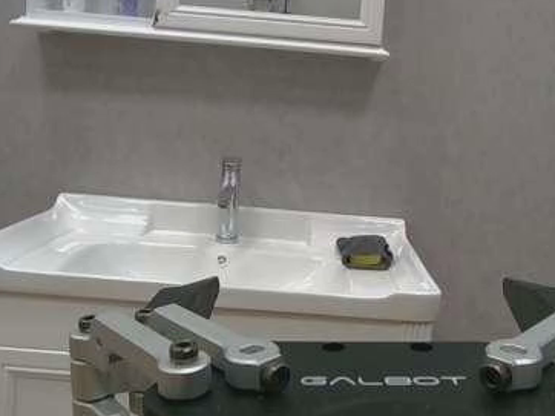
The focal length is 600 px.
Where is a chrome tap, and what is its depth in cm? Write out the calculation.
Pixel: (226, 235)
Opposite edges: (226, 243), (229, 157)
Size in the image = √((229 − 226)² + (243 − 157)²) = 86 px
Real size ≈ 17.7 cm
Distance from the camera = focal length × real size ÷ size in the image = 600 × 17.7 ÷ 86 = 123.5 cm
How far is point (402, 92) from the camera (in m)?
1.24
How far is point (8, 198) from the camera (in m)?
1.29
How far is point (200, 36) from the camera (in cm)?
116.5
